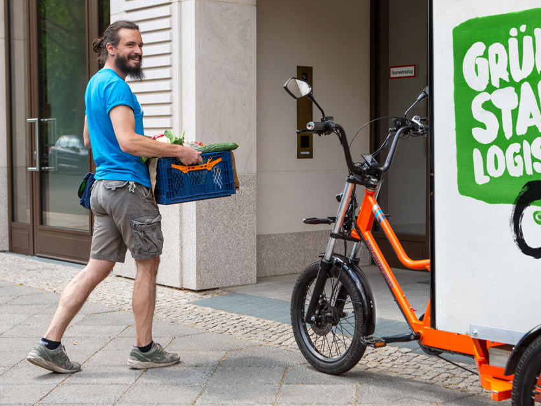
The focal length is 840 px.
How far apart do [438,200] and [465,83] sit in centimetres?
54

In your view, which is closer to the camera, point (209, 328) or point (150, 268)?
point (150, 268)

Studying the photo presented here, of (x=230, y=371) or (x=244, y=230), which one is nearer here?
(x=230, y=371)

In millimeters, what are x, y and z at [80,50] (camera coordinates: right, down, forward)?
(-2035, -1638, 9098)

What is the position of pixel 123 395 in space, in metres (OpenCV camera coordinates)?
(-0.79, 1.03, 4.52)

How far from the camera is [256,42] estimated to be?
7938mm

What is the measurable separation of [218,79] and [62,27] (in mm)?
2863

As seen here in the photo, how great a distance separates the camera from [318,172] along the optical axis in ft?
28.3

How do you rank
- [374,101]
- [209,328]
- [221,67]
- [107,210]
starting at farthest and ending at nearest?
[374,101]
[221,67]
[209,328]
[107,210]

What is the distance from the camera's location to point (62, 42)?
371 inches

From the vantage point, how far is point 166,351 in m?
5.32

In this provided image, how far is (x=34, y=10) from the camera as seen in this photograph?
9.76 meters

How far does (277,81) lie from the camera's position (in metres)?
8.25

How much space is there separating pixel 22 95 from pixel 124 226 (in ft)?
19.4

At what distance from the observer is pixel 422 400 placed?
4339 millimetres

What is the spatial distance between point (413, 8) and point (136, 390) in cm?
534

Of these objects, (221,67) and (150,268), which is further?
(221,67)

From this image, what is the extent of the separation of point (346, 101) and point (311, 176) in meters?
0.90

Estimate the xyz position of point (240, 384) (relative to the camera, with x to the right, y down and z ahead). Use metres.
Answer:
(-0.17, 1.02, 4.68)

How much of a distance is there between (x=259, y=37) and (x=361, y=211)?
388 cm

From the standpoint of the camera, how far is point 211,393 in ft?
14.8

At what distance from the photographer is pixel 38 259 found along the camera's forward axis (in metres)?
9.68

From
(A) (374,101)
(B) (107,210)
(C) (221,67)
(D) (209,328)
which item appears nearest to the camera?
(B) (107,210)
